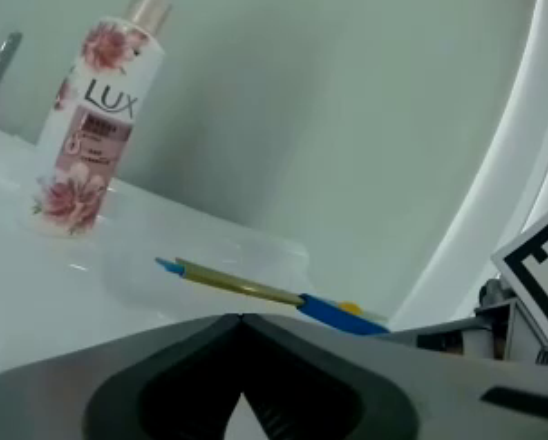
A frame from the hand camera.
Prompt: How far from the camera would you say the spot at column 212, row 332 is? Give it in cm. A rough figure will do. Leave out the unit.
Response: 9

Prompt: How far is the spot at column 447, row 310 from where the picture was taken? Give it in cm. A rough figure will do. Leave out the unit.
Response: 93

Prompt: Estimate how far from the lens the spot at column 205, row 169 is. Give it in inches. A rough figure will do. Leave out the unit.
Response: 17

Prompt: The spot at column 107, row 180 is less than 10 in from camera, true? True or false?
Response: True

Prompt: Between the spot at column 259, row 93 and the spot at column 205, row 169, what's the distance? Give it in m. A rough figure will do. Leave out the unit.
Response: 0.16

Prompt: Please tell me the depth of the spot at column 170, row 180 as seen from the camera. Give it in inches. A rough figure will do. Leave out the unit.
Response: 16

